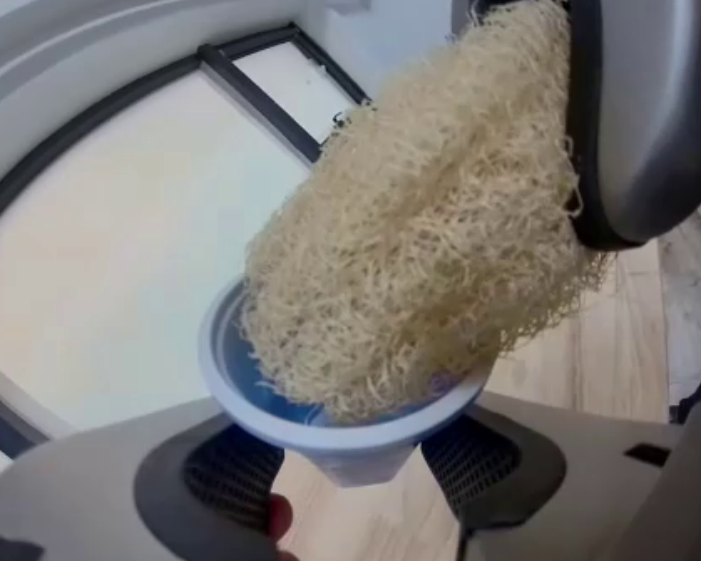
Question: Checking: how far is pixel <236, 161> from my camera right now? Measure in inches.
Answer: 40.7 inches.

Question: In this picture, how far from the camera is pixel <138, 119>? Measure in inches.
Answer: 29.8 inches.

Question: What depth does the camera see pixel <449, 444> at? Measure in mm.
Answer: 70 millimetres.

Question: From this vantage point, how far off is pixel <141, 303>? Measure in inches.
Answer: 28.1 inches.

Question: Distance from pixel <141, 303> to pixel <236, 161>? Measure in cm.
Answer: 73.2 centimetres.

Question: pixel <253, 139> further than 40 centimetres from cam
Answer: Yes.

